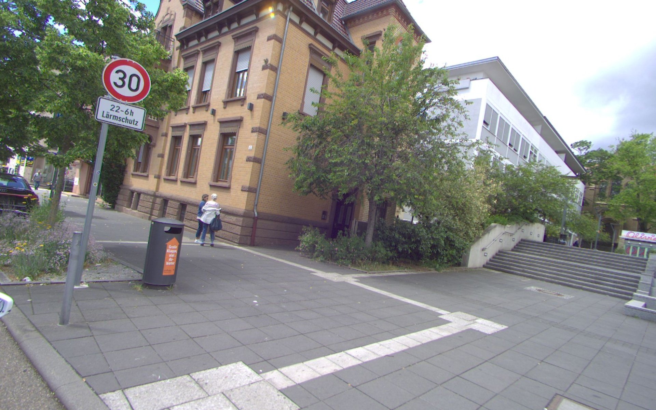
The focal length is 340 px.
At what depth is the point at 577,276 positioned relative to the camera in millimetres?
13392

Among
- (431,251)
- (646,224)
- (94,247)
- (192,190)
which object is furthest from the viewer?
(646,224)

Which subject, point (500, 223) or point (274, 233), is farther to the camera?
point (500, 223)

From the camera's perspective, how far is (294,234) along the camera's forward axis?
14.2 metres

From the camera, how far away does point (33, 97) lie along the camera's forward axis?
5.99 metres

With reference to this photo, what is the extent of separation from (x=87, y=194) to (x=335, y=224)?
24.5 m

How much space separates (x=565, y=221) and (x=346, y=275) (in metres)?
26.7

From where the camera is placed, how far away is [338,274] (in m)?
8.77

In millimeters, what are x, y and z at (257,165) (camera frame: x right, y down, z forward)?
(-2694, -1733, 12539)

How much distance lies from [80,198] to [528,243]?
32195 mm

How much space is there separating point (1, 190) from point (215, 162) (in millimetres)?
6583

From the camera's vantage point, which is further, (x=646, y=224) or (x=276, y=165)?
(x=646, y=224)

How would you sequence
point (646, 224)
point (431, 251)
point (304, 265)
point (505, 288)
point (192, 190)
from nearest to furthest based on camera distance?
point (304, 265) < point (505, 288) < point (431, 251) < point (192, 190) < point (646, 224)

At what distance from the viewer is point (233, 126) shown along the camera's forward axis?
1345 cm

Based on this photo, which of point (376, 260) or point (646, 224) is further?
point (646, 224)

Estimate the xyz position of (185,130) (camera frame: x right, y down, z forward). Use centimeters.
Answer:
(-695, -388, 1630)

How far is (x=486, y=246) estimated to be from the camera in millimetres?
15254

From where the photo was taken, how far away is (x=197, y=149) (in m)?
15.7

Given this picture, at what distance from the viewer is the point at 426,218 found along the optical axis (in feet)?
52.5

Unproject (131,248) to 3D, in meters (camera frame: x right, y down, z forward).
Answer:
(-5.05, 0.84, 8.58)

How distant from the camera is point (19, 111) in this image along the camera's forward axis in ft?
23.2

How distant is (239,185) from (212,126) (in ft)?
11.9

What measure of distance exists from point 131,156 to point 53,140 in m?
1.90
